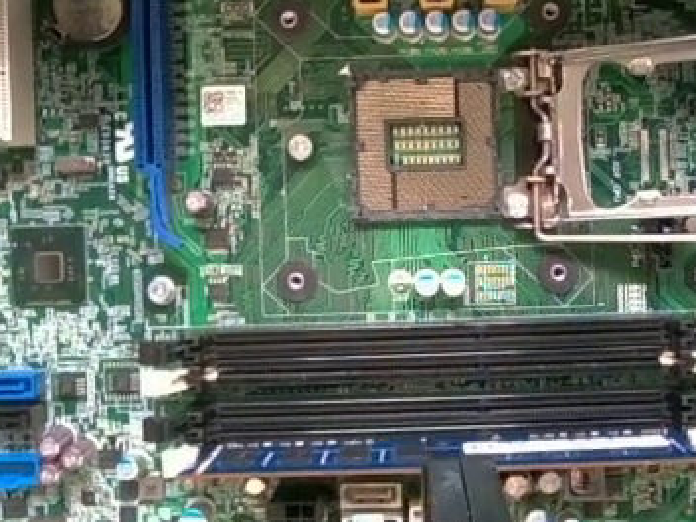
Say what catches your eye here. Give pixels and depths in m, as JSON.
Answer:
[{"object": "ram", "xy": [366, 453], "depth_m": 0.211}, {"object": "open CPU socket", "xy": [414, 147], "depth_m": 0.222}]

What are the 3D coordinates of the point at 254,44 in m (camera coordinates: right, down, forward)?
(-0.027, -0.062, 0.225)

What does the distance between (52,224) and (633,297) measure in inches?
6.64

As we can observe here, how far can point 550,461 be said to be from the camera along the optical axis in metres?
0.196

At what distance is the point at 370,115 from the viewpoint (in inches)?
8.76

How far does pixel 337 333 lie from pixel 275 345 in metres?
0.017

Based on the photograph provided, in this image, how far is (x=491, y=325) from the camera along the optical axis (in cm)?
21.7

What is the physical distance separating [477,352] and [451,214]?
40 millimetres

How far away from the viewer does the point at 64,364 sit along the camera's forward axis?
23.3cm

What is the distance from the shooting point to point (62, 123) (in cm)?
23.0

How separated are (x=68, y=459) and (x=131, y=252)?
2.37 inches

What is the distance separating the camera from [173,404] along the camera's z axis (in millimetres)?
216

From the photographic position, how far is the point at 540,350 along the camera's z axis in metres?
0.217

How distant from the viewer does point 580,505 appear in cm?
21.9

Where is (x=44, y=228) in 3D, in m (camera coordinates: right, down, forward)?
(-0.087, -0.009, 0.230)

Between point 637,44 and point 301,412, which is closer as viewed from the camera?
point 637,44

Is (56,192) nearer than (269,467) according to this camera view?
No
